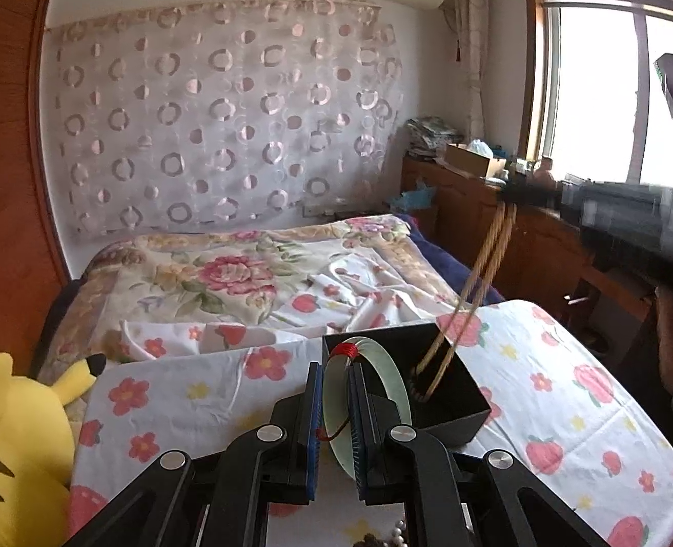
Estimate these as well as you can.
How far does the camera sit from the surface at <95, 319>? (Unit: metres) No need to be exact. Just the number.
0.7
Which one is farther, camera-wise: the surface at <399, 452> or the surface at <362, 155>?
surface at <362, 155>
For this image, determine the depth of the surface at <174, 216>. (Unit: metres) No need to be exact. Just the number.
1.8
